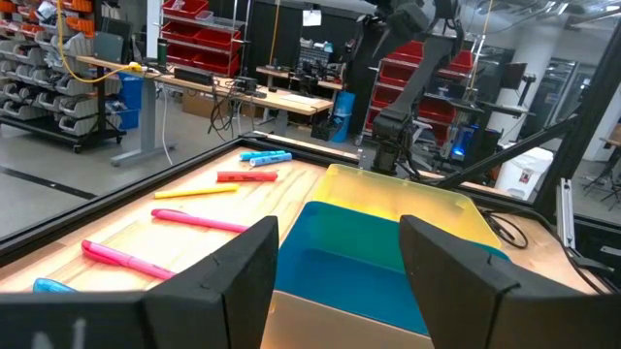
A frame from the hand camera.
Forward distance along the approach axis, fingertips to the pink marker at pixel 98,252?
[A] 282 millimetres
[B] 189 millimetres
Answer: [B] 189 millimetres
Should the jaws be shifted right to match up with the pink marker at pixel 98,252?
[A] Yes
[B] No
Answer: [B] No
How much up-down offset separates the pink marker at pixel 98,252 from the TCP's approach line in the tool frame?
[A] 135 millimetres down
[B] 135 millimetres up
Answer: [A] 135 millimetres down
